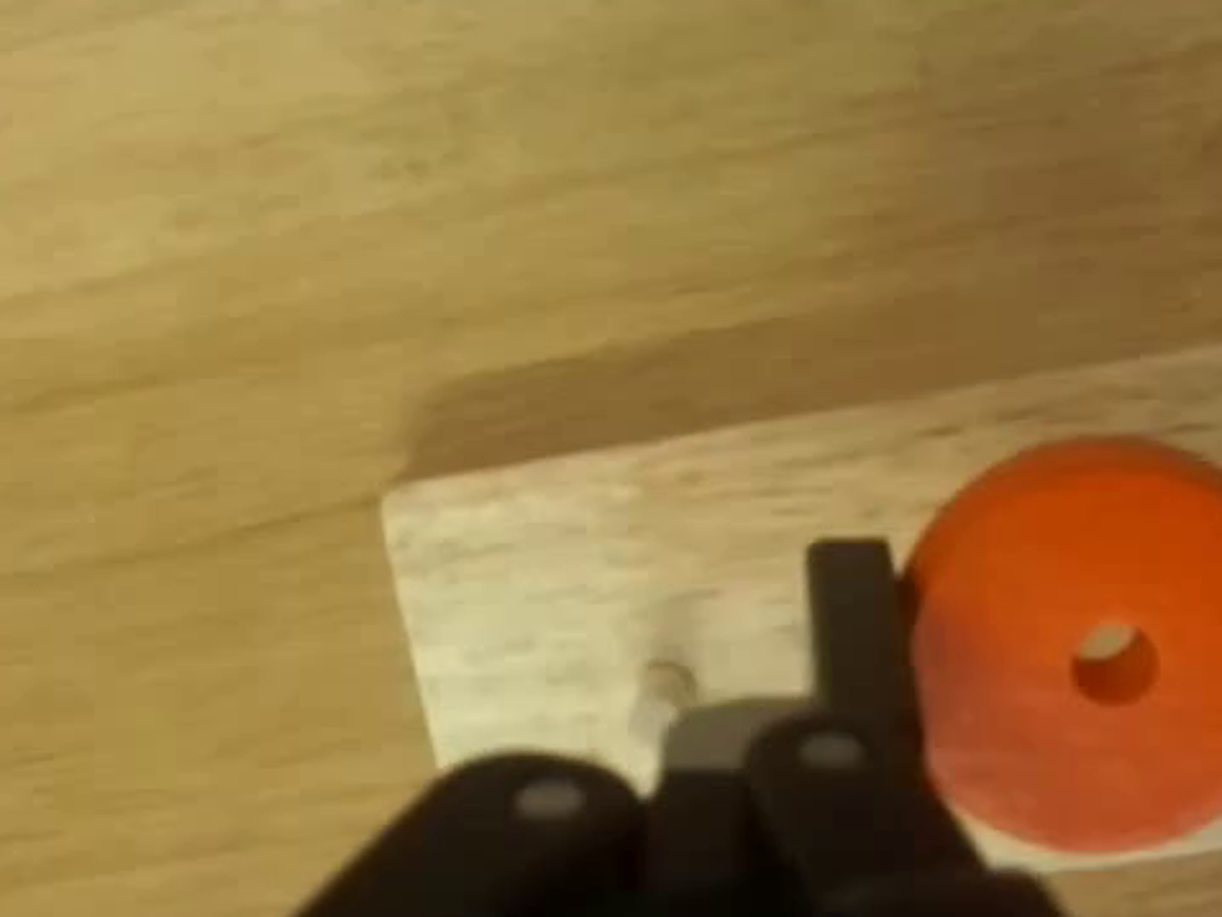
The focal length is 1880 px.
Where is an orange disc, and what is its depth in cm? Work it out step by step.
Position in the image: (1110, 590)
Edge pixels: (1083, 442), (1145, 847)
Span in the image = √((1145 − 1083)² + (847 − 442)²) = 410 px
Physical span ≈ 3.4 cm
Depth = focal length × physical span ÷ span in the image = 1880 × 3.4 ÷ 410 = 15.6 cm
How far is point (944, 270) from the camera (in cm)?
20.1
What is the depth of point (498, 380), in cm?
20.8
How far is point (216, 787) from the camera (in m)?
0.22
